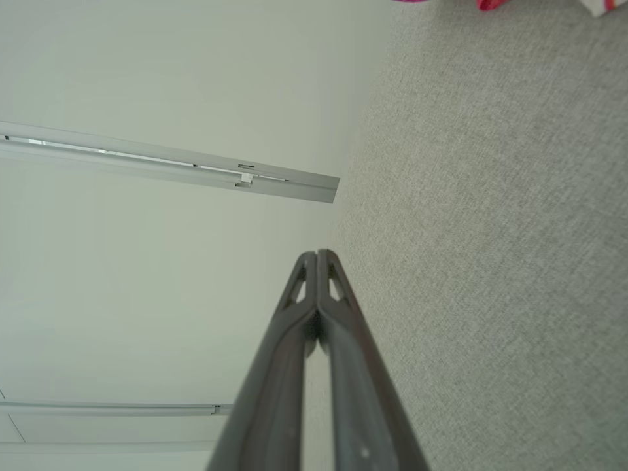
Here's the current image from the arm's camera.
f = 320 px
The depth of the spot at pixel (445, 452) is 18 cm.
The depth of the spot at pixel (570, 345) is 13 cm.
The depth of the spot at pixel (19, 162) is 66 cm.
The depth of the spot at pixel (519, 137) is 16 cm.
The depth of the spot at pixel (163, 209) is 77 cm.
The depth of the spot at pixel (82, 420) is 118 cm.
